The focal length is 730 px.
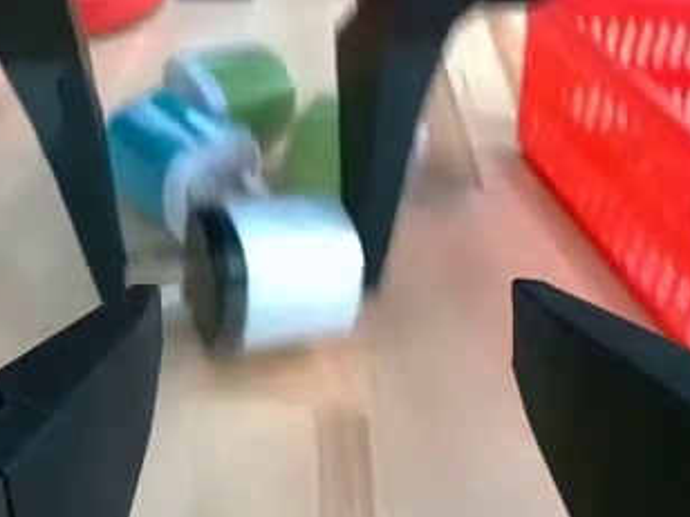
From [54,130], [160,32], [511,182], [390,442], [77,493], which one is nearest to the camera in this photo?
[77,493]

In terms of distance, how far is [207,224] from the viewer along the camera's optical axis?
0.16 metres

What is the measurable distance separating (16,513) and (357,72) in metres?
0.13

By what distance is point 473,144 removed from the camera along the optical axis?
0.27 m

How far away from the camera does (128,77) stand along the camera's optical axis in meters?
0.27

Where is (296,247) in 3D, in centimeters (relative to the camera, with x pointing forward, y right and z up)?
(15.9, -1.1, 0.3)

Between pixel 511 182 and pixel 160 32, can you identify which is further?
pixel 160 32

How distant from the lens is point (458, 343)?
0.621 ft

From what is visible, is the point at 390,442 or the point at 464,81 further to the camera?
the point at 464,81

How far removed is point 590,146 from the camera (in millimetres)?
223

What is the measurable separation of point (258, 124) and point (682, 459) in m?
0.16

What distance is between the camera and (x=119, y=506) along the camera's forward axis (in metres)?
0.09

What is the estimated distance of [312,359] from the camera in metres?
0.18

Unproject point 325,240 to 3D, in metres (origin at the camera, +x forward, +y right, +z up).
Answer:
(0.162, -0.004, 0.004)

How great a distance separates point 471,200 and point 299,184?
64 mm

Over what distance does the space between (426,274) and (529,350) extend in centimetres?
10.6

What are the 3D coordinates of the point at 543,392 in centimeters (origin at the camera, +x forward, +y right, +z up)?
(9.9, 2.6, -1.7)

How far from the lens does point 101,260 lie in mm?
150

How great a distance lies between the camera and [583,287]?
21.6cm

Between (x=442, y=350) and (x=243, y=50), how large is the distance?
0.376ft

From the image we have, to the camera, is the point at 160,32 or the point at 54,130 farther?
the point at 160,32

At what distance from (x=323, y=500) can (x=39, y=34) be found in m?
0.11

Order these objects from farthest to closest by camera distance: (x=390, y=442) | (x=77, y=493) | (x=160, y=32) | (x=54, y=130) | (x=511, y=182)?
(x=160, y=32), (x=511, y=182), (x=390, y=442), (x=54, y=130), (x=77, y=493)
